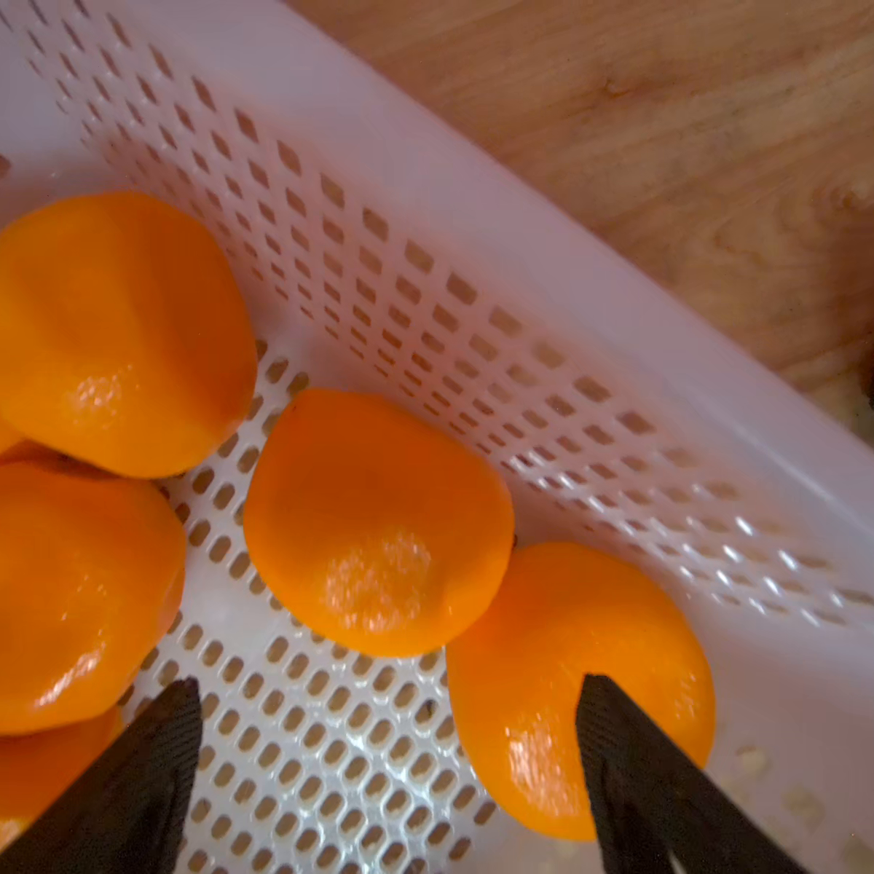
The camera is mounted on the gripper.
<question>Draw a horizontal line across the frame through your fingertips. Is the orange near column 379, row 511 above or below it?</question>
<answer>above</answer>
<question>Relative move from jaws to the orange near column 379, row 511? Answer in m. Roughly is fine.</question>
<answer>0.00 left, 0.02 up and 0.03 forward</answer>
